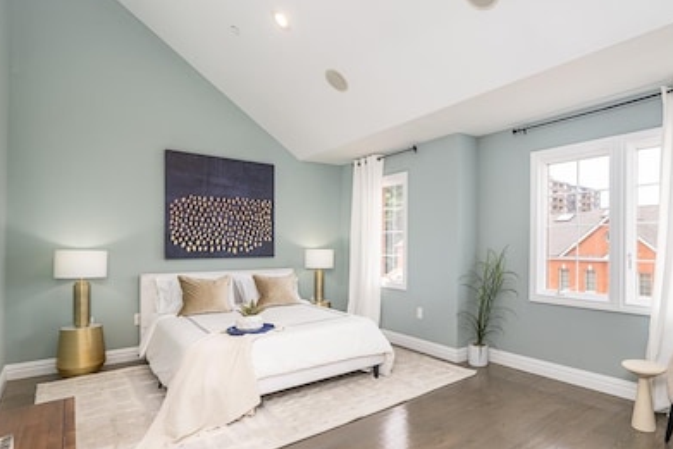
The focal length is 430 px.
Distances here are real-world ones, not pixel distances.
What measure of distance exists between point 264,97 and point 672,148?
387 cm

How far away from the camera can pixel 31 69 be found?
14.8ft

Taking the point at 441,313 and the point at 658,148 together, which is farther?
the point at 441,313

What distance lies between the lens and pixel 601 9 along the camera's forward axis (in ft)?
6.98

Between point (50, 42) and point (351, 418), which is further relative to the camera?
point (50, 42)

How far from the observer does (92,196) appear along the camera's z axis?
4.71m

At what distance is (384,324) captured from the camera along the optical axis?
16.7 feet

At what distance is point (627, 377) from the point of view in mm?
2888

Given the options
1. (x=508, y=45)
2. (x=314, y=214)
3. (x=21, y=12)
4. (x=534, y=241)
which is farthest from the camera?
(x=314, y=214)

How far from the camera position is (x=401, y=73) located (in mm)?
3408

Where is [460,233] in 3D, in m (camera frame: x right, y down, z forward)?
(1.24, 0.09, 4.10)

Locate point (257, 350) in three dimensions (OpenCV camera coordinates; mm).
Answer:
(-511, 890, 3179)

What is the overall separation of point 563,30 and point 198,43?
361cm

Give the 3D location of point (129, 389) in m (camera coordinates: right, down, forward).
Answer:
(-1.56, 1.31, 3.76)

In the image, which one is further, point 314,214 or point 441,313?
point 314,214

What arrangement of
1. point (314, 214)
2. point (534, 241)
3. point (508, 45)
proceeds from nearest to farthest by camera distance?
point (508, 45) < point (534, 241) < point (314, 214)

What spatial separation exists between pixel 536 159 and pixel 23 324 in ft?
15.7

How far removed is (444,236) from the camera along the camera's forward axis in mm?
4245

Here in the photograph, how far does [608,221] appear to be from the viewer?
3.11 metres

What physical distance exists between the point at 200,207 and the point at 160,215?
39 centimetres

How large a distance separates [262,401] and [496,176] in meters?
2.85

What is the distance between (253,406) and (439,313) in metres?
2.05

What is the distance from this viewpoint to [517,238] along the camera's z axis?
12.5ft
